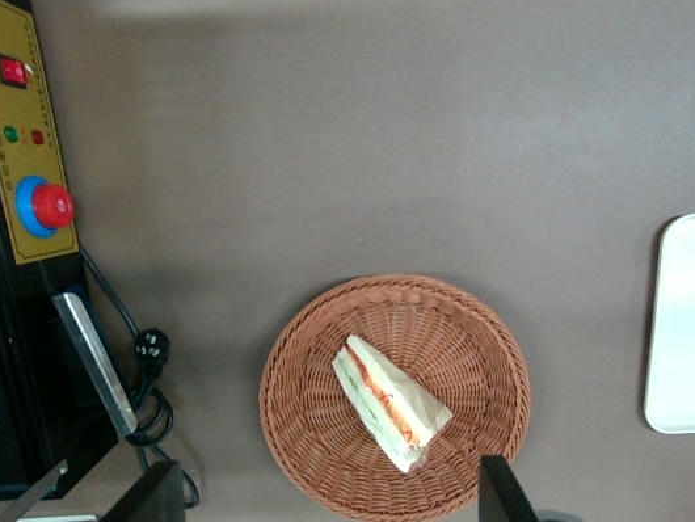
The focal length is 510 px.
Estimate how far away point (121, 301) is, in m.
0.566
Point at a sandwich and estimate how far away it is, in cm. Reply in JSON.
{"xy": [390, 403], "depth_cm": 50.5}
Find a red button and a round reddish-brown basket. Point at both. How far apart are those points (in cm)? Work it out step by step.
Red button: at (54, 206), depth ≈ 47.6 cm
Round reddish-brown basket: at (314, 455), depth ≈ 59.2 cm
Offset across the image ≈ 35.2 cm
Depth offset = 59.2 - 47.6 = 11.6 cm
Total distance = sqrt(offset across the image^2 + depth offset^2) = sqrt(35.2^2 + 11.6^2) = 37.1 cm
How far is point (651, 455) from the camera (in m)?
0.631
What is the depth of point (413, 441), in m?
0.482
